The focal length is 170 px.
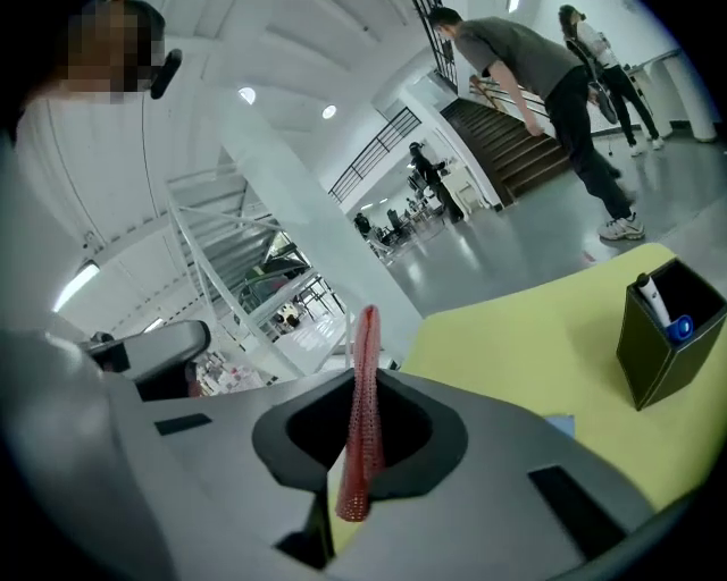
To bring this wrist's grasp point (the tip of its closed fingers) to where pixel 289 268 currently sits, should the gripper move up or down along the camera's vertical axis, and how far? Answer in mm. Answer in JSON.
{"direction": "up", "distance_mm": 162}

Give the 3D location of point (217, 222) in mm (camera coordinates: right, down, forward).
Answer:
(-1208, -516, 1109)

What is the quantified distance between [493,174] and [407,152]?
4331 millimetres

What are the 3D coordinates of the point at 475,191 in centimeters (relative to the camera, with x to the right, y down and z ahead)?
(163.3, -141.6, 213.1)

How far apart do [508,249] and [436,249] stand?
1215mm

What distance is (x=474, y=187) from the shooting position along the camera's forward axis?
210.8 centimetres

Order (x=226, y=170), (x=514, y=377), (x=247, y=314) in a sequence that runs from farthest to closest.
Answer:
1. (x=226, y=170)
2. (x=247, y=314)
3. (x=514, y=377)

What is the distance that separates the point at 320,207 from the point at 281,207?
0.685 feet

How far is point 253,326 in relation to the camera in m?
0.66

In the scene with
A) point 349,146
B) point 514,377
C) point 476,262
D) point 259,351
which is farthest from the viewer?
point 349,146

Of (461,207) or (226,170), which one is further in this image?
(461,207)

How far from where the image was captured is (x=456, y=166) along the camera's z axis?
2.12 metres

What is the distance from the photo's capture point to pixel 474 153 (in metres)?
1.52

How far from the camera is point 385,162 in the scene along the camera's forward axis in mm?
5164

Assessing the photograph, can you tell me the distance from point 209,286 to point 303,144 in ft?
21.62

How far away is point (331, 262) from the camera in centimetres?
86.6

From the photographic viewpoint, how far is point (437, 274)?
1645 mm

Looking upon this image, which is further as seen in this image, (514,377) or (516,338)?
(516,338)

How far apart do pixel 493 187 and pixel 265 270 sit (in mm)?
2432

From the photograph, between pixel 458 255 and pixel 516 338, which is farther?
pixel 458 255

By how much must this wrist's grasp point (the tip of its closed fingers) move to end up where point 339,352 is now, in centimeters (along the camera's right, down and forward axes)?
(-27.7, 65.7, 166.0)

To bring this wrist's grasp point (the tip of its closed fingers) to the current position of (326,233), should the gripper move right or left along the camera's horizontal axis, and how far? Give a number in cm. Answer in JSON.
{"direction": "left", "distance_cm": 19.1}

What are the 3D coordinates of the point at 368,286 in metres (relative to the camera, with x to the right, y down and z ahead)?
(0.016, 0.002, 0.910)

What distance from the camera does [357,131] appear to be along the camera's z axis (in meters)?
4.97

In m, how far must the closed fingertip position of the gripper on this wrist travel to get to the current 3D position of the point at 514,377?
0.26

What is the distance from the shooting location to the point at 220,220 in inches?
44.29

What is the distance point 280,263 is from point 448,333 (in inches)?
38.42
